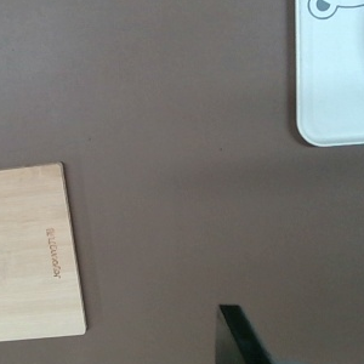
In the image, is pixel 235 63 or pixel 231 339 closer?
pixel 231 339

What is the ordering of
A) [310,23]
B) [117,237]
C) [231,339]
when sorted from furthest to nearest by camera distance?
1. [117,237]
2. [310,23]
3. [231,339]

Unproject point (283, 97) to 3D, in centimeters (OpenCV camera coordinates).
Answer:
(12.3, -10.5, 60.3)

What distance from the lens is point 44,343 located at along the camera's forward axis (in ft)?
2.137

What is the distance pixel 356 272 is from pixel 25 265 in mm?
438

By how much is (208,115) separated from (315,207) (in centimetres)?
18.3

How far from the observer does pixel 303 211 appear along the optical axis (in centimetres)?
64.1

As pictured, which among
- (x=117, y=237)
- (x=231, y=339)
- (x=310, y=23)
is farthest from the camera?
(x=117, y=237)

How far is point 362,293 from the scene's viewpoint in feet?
2.213

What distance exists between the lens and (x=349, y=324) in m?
0.684

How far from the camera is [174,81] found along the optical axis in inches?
22.97

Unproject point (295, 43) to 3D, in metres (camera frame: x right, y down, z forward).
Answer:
(0.136, -0.169, 0.588)

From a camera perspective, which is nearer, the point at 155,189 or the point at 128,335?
the point at 155,189

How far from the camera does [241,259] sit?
0.649 meters

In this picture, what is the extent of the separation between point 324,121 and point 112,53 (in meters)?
0.276

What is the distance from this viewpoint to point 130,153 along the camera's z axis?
23.62 inches

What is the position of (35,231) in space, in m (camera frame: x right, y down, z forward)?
(-0.191, 0.065, 0.599)

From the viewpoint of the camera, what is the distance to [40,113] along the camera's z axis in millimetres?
575

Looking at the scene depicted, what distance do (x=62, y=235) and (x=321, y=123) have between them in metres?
0.357

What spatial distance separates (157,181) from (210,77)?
148mm

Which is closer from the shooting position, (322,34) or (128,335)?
(322,34)

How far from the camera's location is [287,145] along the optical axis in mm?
618

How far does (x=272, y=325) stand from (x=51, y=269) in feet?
1.012
